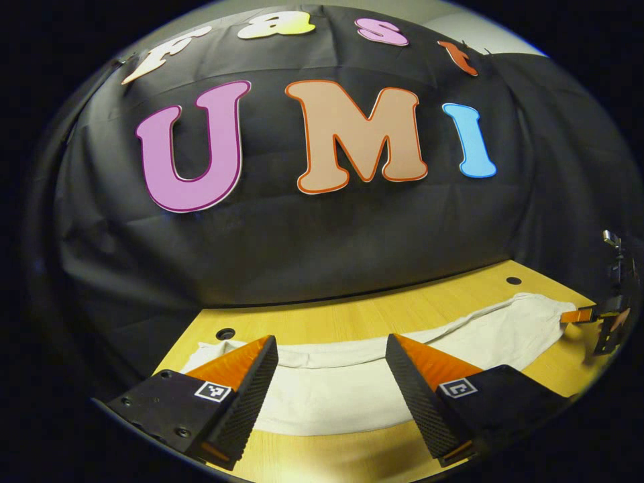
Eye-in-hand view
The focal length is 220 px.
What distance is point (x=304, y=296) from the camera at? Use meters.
0.540 meters
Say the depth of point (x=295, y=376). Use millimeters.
297 millimeters
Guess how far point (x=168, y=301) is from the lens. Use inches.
19.3 inches
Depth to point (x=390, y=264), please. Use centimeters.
52.6 centimeters
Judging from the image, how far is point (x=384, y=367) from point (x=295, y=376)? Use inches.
6.1 inches
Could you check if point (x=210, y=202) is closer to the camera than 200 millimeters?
no
